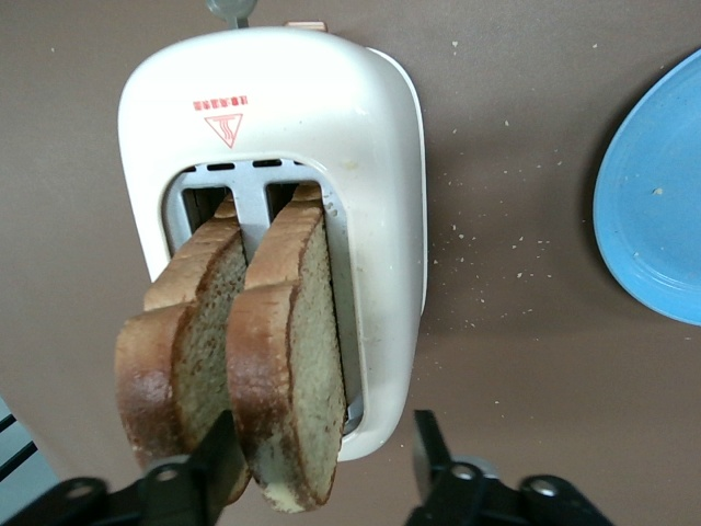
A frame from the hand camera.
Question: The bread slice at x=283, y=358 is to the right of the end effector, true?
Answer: no

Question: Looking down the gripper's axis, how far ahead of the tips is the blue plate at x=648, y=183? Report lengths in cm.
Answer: approximately 13.6 centimetres

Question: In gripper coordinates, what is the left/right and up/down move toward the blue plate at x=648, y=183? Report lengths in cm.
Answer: right: 21.3 centimetres, then up: 10.9 centimetres

